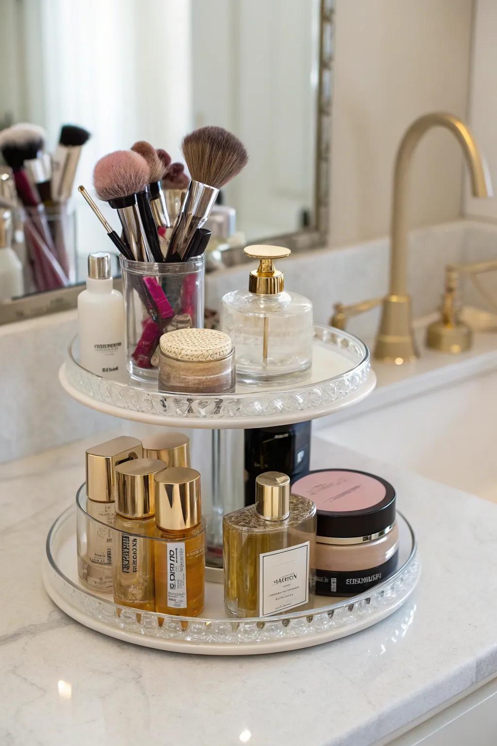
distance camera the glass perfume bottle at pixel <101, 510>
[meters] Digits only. 1.051
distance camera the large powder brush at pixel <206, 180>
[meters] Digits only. 1.032
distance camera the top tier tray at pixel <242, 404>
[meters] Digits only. 0.993
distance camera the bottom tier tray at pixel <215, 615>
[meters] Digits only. 1.038
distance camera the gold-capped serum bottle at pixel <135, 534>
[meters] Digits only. 1.000
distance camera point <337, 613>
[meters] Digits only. 1.015
